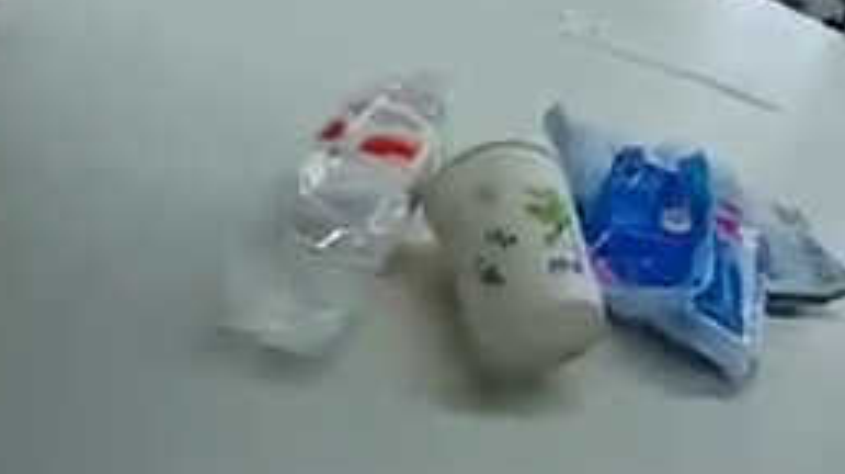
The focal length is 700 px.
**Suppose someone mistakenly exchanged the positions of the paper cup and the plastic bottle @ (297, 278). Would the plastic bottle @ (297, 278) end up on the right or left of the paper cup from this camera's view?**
right

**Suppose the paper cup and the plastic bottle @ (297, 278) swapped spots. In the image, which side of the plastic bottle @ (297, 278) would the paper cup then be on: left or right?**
left

